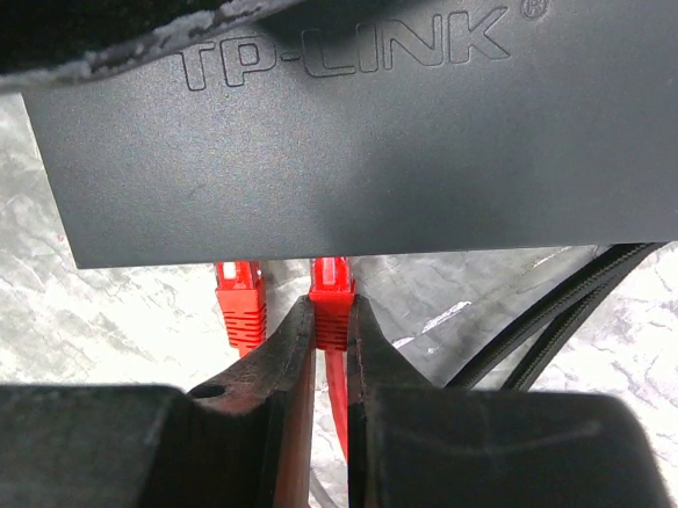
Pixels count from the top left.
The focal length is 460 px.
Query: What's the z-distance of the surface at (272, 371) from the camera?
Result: About 8.5 cm
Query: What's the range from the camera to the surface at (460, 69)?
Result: About 9.9 cm
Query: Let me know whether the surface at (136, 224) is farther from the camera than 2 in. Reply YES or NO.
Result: YES
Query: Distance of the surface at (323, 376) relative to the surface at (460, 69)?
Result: About 7.4 cm
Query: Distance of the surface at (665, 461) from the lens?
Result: About 15.6 cm
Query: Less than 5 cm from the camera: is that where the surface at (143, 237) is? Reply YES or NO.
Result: NO
